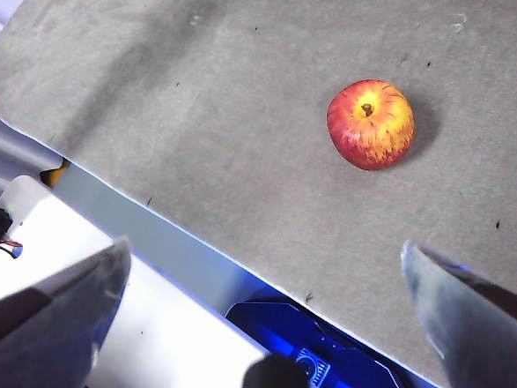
1. How far left or right should I steer the arm to line up with the apple? Answer in cm.
Right by 8.1 centimeters
2. if the hand moves 30 centimeters straight ahead, does it still fall short of the apple
No
